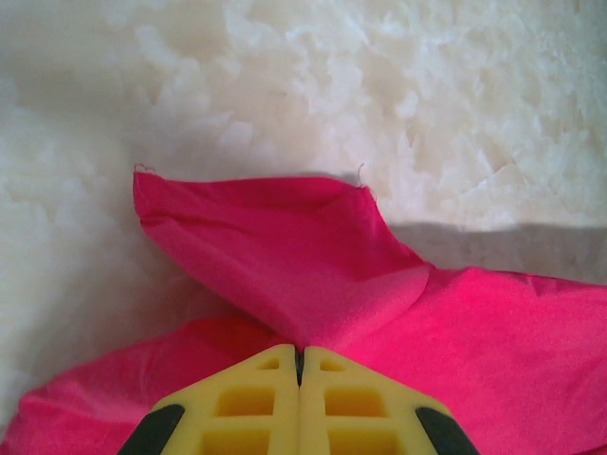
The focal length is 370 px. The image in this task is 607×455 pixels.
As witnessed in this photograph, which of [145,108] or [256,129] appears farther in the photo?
[256,129]

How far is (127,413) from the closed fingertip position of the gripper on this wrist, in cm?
12.1

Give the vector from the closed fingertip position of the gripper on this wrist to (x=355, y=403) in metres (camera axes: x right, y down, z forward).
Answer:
(0.011, 0.000, -0.021)

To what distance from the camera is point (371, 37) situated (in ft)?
0.85

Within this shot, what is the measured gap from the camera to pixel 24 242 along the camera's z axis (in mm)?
169

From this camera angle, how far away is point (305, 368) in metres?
0.08

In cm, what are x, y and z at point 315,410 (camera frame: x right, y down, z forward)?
(0.3, 3.1, 6.3)

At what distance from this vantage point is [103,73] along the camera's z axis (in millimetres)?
184

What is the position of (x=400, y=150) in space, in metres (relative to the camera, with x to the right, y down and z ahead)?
(0.075, -0.058, 0.269)

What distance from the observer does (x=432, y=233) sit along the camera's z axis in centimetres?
28.2

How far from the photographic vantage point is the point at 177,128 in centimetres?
20.0

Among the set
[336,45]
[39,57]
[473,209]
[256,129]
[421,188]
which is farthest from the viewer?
[473,209]

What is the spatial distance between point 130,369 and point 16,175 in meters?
0.10

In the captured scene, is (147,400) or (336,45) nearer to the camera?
(147,400)

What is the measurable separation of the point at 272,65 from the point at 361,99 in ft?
0.22

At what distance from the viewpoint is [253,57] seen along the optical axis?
219mm

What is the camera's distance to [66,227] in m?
0.18

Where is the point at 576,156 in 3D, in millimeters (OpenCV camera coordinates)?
(281, -74, 371)

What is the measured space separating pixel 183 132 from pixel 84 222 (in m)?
0.07

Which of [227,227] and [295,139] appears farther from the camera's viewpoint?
[295,139]

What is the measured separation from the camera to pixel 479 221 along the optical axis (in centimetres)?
30.5

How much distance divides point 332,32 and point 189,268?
0.18m

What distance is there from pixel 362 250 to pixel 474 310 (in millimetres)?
124

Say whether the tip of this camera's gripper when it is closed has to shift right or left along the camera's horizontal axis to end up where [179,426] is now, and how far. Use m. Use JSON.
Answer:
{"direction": "left", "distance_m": 0.019}

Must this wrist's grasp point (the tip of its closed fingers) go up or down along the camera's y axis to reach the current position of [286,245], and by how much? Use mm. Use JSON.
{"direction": "up", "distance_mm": 26}

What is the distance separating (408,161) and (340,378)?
0.738 ft

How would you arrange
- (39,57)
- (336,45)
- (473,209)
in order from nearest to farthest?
(39,57) < (336,45) < (473,209)
